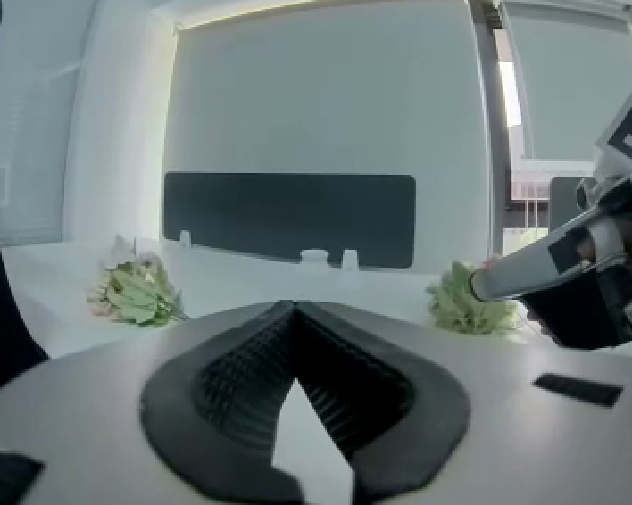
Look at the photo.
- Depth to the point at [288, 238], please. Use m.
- ~0.729 m
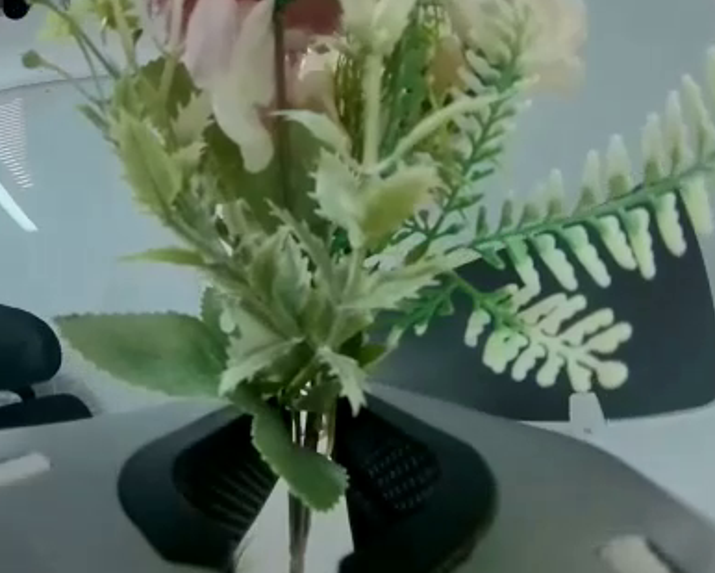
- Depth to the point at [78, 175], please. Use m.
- ~0.664 m
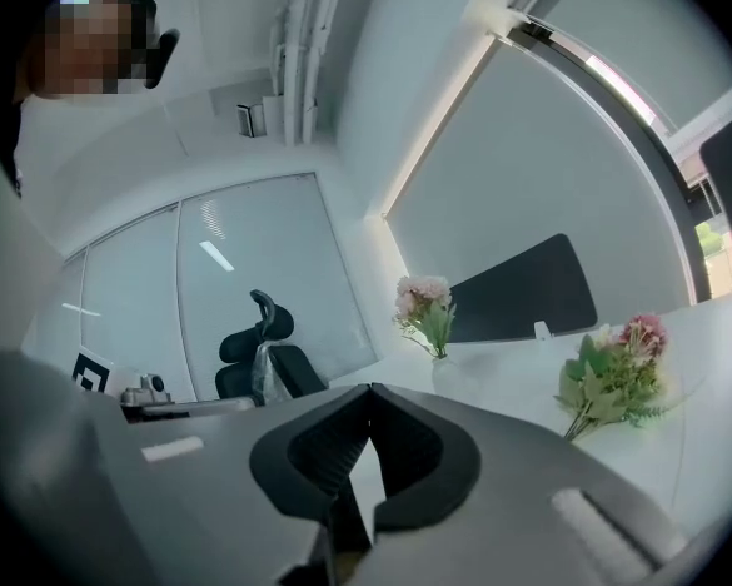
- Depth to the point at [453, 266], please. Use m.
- ~0.852 m
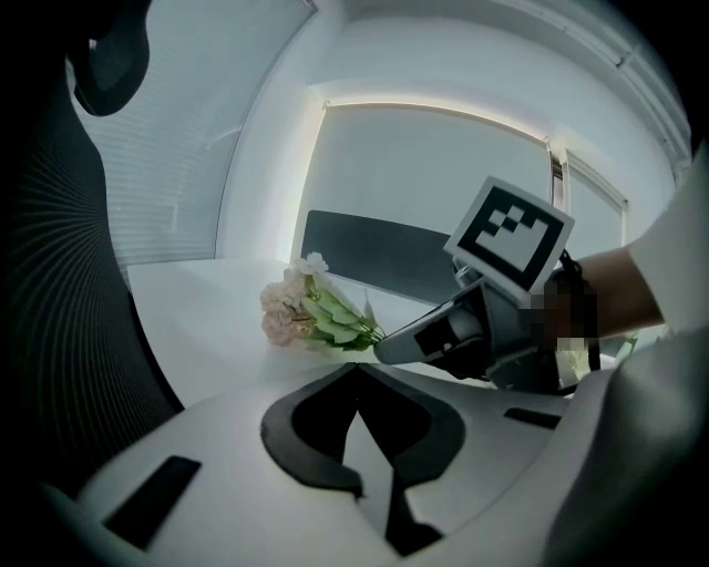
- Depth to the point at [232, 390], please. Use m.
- ~0.119 m
